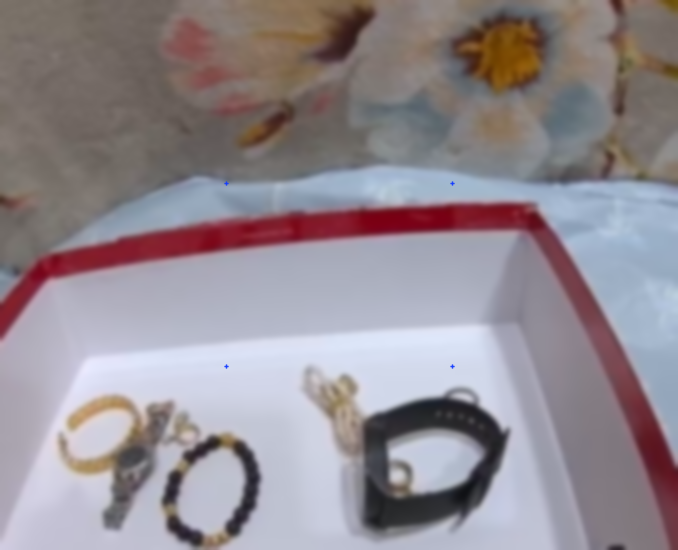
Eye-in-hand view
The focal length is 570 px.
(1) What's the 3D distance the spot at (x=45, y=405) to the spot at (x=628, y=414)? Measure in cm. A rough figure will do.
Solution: My estimate is 34 cm.
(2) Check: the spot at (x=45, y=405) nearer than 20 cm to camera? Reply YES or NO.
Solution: NO.
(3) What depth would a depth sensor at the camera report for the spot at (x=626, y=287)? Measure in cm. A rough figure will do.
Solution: Close to 38 cm.
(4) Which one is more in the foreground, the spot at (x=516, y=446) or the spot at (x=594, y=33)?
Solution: The spot at (x=516, y=446), I think.
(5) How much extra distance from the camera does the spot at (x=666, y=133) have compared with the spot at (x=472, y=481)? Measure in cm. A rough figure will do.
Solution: Estimated 19 cm.
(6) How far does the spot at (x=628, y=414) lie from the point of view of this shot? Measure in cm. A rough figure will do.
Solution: Looks like 20 cm.
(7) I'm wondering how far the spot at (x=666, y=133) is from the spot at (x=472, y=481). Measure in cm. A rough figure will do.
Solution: Around 37 cm, point to point.
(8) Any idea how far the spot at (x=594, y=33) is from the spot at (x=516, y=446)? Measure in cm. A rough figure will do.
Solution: Estimated: 32 cm.
